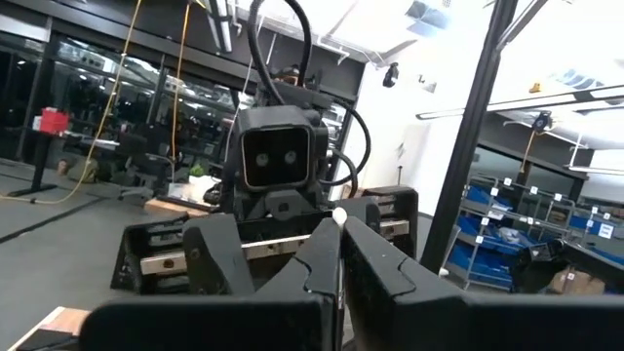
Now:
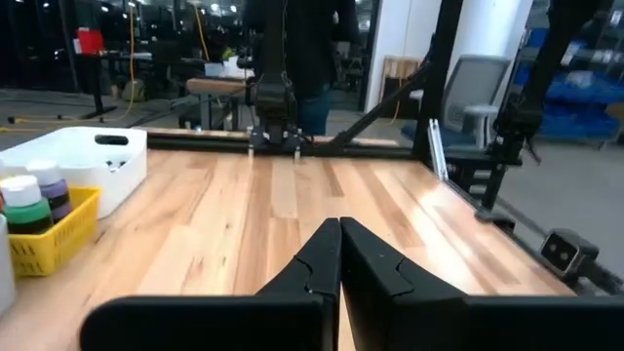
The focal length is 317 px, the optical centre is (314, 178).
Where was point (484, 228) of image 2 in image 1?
out of view
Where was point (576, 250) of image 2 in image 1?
out of view
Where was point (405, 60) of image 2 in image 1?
[364, 189]
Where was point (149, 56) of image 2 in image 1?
[113, 145]
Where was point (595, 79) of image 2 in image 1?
[520, 237]
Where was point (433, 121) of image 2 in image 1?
out of view
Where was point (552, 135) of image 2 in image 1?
[489, 282]
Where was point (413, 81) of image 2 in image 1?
hidden
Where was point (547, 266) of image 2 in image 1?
out of view
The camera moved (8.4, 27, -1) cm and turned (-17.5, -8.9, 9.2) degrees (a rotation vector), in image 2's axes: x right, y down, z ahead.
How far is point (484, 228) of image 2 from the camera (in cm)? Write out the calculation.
Match in image 1: out of view, so can't triangulate
Depth ≈ 50.3 cm
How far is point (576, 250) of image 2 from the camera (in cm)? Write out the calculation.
Match in image 1: out of view, so can't triangulate
Depth ≈ 37.5 cm
